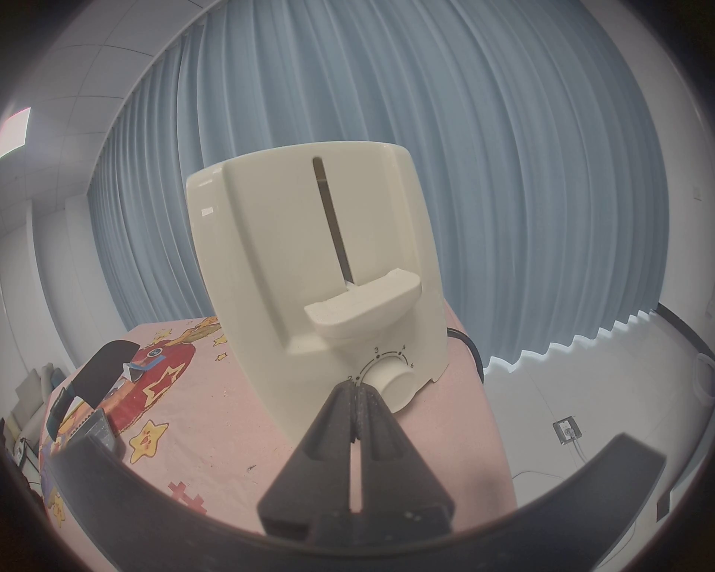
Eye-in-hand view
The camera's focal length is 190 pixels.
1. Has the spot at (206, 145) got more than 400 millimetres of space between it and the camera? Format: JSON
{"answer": true}
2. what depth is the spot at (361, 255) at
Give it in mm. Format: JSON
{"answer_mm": 84}
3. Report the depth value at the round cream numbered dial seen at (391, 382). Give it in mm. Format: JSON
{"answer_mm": 89}
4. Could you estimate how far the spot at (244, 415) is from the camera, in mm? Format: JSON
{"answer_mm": 133}
